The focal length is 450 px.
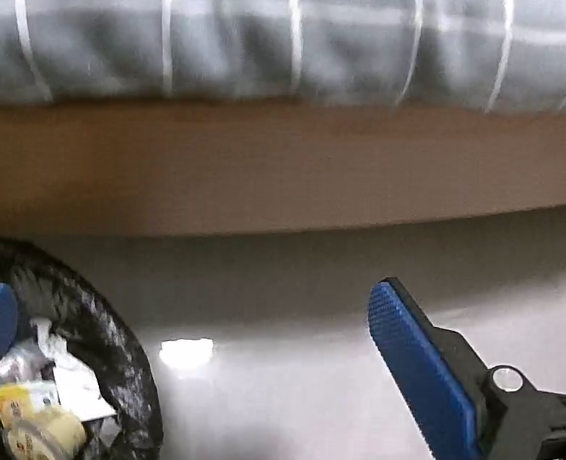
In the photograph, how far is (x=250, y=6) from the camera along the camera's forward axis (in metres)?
0.133

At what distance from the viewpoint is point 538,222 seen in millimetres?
709

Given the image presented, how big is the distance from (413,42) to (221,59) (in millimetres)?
73

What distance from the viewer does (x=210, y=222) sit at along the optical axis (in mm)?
321

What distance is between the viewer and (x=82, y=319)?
0.318 metres

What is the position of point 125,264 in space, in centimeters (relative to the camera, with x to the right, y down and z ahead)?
(-20.6, 4.9, 56.1)

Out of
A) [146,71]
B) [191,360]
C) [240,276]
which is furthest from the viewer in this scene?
[240,276]

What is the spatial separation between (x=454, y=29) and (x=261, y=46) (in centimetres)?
7.8

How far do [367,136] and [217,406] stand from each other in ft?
1.360

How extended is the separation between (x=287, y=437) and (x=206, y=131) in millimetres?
450

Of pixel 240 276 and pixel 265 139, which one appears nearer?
pixel 265 139

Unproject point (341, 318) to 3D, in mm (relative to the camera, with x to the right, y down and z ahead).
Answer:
(82, 121, 594)

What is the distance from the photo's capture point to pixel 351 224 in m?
0.368

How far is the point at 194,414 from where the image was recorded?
20.31 inches

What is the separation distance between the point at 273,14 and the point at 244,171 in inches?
4.95

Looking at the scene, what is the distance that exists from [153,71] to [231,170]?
4.37 inches

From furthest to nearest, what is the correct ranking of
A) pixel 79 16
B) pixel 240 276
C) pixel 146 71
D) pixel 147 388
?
pixel 240 276, pixel 147 388, pixel 146 71, pixel 79 16

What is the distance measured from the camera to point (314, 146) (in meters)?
0.239

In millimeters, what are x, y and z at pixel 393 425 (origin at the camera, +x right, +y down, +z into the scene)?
(161, 270, 561)

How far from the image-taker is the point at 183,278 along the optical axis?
57.1cm

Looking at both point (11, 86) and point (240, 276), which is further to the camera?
point (240, 276)

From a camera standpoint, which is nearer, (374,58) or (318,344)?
(374,58)

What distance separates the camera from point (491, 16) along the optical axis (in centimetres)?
15.2
